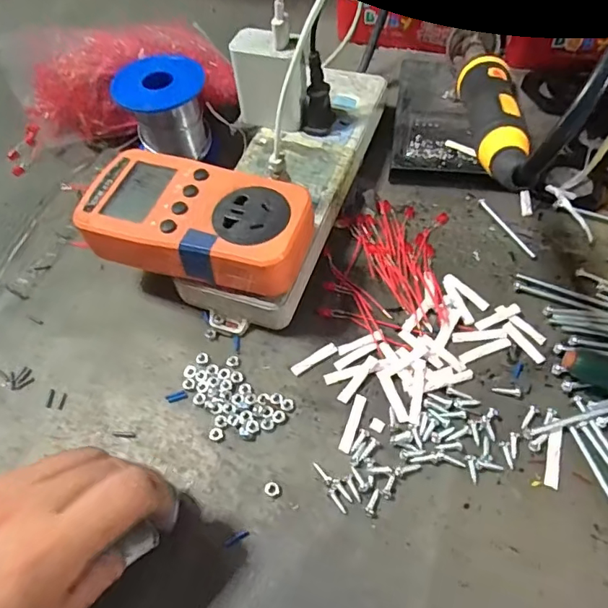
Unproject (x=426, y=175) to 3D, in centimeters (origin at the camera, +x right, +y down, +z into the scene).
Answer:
(9.0, -9.4, 36.2)

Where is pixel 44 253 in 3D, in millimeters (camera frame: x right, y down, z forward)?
(-182, -36, 345)

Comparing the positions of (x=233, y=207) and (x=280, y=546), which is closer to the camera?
(x=280, y=546)

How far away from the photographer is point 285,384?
0.923 ft

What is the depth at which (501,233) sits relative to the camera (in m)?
0.335

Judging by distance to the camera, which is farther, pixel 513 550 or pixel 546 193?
pixel 546 193

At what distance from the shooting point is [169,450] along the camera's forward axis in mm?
265

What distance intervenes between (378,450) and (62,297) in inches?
8.73

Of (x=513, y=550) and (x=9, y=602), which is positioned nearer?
(x=9, y=602)

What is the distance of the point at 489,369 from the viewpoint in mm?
279

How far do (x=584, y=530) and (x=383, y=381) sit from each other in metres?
0.117

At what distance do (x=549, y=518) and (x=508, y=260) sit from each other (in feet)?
0.513

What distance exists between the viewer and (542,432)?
0.841 feet

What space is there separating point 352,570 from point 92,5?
0.575 meters

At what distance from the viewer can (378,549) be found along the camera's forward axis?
0.760 feet

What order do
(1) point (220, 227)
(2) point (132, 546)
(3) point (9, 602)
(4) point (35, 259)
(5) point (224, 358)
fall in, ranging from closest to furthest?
(3) point (9, 602)
(2) point (132, 546)
(1) point (220, 227)
(5) point (224, 358)
(4) point (35, 259)

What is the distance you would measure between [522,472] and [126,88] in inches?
13.55

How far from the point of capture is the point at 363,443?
0.257 m

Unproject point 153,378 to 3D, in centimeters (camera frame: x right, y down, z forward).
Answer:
(-8.8, 4.3, 28.7)

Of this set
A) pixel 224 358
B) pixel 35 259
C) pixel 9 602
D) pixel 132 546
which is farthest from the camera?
pixel 35 259

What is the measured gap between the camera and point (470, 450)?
0.833ft

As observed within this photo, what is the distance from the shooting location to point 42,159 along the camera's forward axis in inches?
15.75

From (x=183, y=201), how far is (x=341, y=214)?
0.119 m
